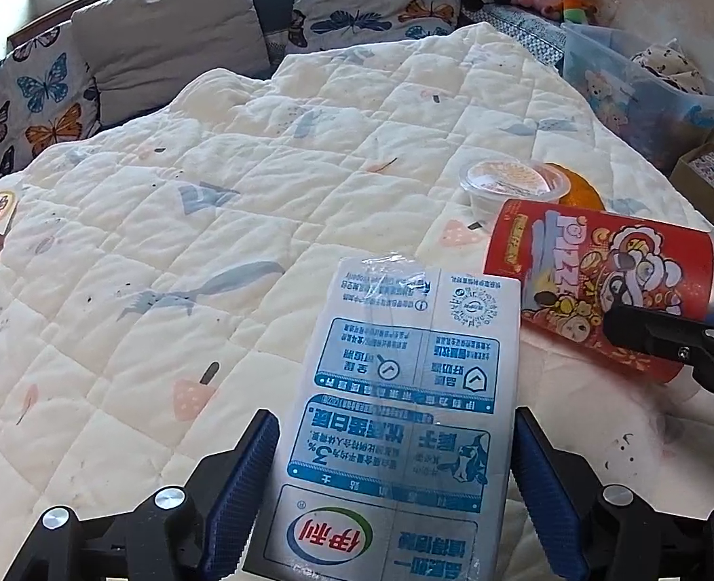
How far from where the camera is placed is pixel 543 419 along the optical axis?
0.172 m

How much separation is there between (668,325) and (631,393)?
0.219 ft

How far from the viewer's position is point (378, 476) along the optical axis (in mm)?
99

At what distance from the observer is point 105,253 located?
0.851ft

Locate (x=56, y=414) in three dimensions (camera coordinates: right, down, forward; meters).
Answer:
(-0.174, 0.067, 0.186)

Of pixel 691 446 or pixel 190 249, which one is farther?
pixel 190 249

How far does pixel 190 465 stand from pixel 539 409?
0.164 m

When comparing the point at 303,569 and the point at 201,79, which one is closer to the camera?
the point at 303,569

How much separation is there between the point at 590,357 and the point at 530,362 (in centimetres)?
3.6

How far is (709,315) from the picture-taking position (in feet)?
0.401

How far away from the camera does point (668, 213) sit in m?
0.262

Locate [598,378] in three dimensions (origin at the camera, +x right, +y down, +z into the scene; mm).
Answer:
(122, 44, 183)

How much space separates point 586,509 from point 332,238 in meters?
0.210

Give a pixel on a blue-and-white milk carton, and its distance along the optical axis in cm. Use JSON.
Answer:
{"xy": [402, 430], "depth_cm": 10.6}

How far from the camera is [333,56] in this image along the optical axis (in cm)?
41.9

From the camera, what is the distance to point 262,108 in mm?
366

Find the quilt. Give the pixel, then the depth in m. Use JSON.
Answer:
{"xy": [201, 172], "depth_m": 0.306}

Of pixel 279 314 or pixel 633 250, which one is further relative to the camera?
pixel 279 314

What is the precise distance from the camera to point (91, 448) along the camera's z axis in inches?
6.84
